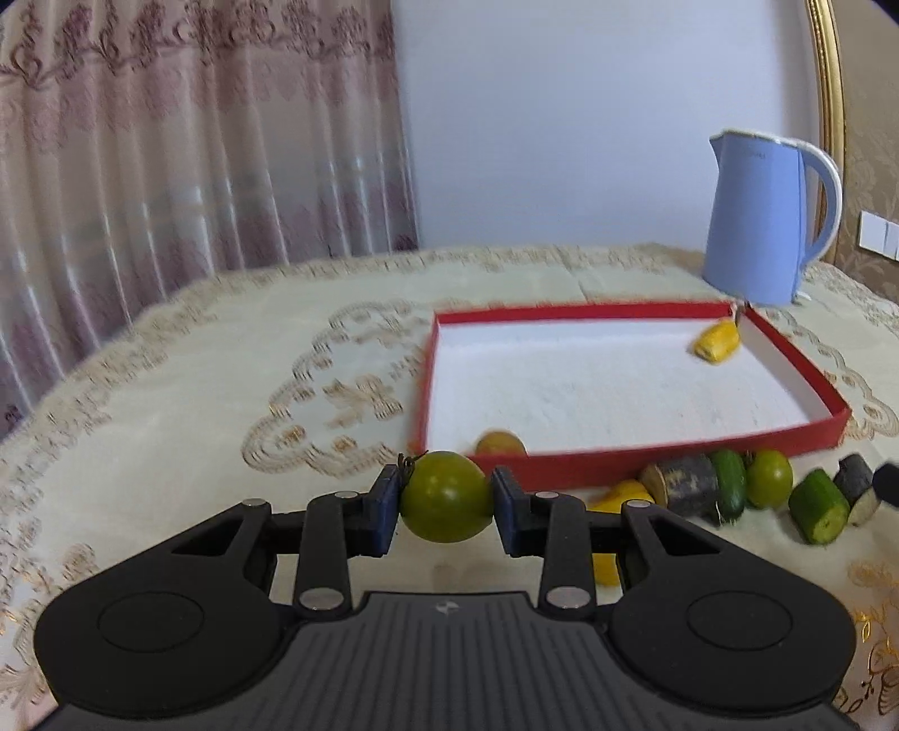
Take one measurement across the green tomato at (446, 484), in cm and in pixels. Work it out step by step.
Real size: about 3.0 cm
Edges: (446, 451), (446, 542)
Size in pixels = 542 - 451 = 91 px
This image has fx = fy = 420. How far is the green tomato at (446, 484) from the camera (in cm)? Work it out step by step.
Depth = focal length * real size / size in pixels = 420 * 3.0 / 91 = 13.8 cm
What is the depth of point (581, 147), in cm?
107.1
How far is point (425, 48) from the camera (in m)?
1.048
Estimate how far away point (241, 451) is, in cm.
27.8
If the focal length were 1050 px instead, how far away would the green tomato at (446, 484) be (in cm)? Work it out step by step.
Depth = focal length * real size / size in pixels = 1050 * 3.0 / 91 = 34.6 cm
